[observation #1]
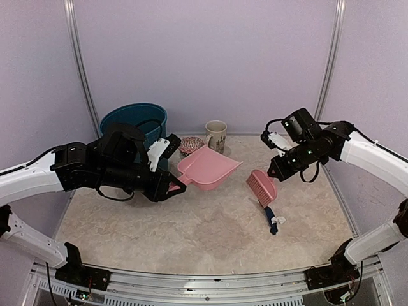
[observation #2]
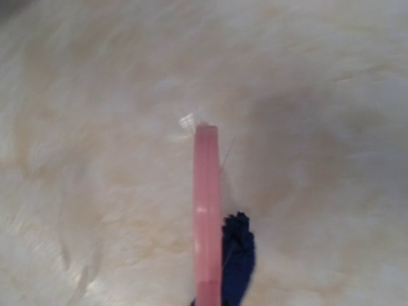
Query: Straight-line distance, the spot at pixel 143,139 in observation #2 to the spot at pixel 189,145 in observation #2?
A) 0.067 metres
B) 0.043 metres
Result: B
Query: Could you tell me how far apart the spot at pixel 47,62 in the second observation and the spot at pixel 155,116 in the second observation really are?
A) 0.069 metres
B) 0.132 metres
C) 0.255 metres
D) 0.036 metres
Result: B
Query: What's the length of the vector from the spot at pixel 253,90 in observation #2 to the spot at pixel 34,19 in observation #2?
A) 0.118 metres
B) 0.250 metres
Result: B
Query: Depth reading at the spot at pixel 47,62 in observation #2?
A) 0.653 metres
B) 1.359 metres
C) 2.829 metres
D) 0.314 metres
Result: D
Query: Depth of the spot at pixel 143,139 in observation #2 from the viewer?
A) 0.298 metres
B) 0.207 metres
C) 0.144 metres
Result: A
